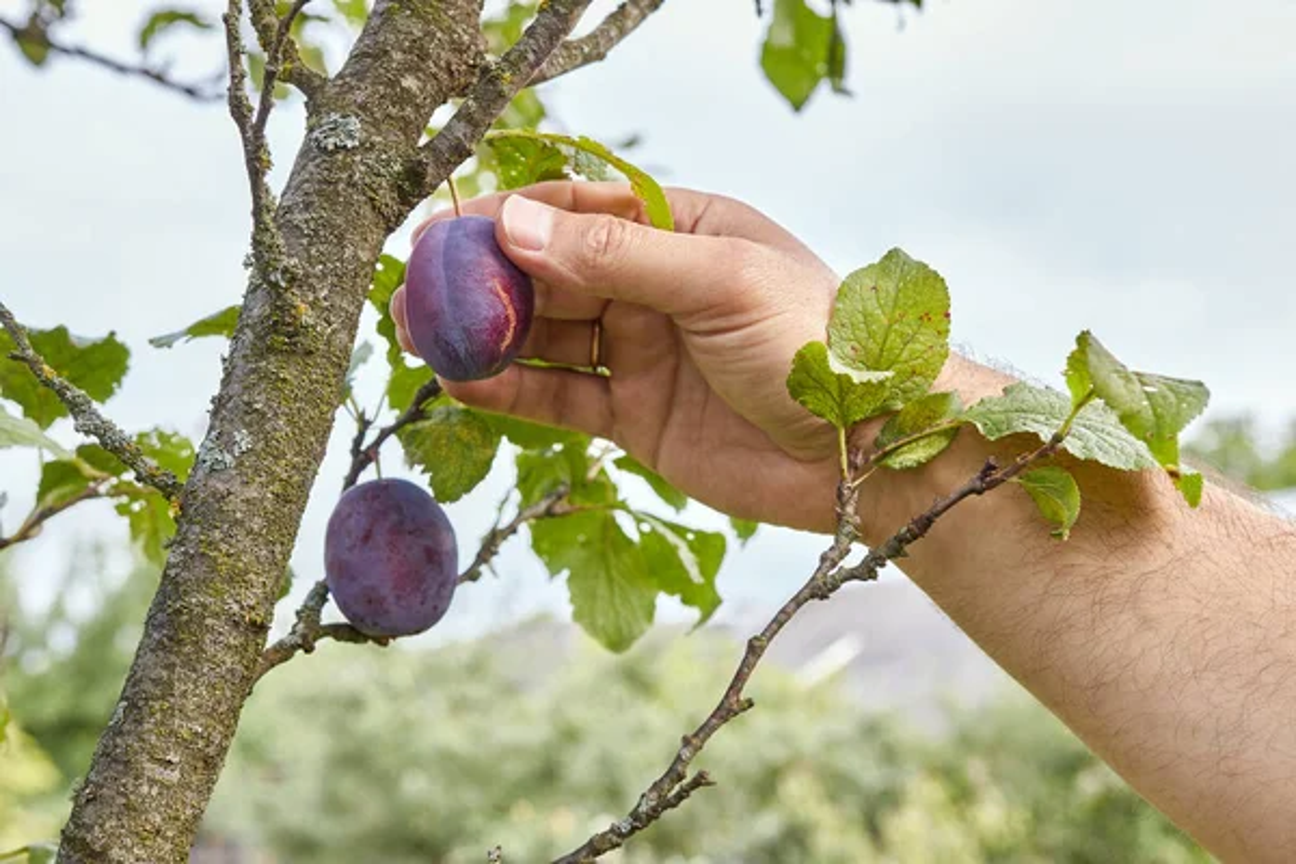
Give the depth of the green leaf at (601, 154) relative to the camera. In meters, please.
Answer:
It's about 0.61 m away.
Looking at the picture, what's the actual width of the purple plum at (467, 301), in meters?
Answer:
The purple plum at (467, 301): about 0.04 m.
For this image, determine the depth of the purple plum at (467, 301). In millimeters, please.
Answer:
About 625 mm from the camera.
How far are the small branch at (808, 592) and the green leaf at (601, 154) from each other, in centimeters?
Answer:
Estimated: 14 cm.
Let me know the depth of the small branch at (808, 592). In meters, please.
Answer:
About 0.56 m from the camera.
